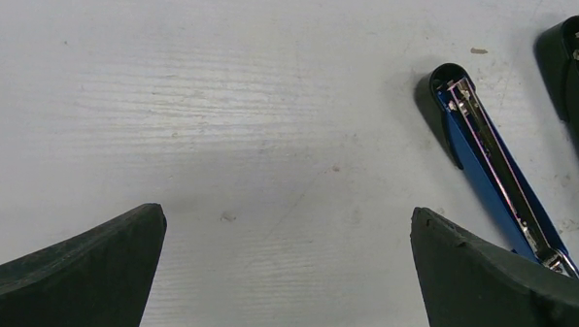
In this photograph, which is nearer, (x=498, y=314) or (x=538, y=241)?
(x=498, y=314)

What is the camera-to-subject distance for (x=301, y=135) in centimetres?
25.4

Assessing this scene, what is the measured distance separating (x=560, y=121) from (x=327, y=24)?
0.18m

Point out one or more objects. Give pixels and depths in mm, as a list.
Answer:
- open blue stapler [493,171]: 251 mm

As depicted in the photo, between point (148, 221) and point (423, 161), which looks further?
point (423, 161)

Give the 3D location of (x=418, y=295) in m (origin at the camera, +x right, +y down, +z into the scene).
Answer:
(0.085, 0.087, 0.273)

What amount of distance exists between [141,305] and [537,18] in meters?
0.30

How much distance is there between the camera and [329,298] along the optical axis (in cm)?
26.2

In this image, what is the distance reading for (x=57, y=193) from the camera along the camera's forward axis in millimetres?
231

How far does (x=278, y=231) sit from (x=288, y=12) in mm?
131

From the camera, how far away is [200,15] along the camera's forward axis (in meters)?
0.24

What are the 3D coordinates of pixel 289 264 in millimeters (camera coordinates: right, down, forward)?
(0, 62, 256)

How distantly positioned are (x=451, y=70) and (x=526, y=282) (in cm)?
19.1

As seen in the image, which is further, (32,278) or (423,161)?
(423,161)

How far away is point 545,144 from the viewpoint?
28.6 cm

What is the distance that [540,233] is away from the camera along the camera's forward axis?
0.849 ft

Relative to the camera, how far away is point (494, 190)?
0.832 ft

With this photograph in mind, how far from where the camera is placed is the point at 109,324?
10.9 cm
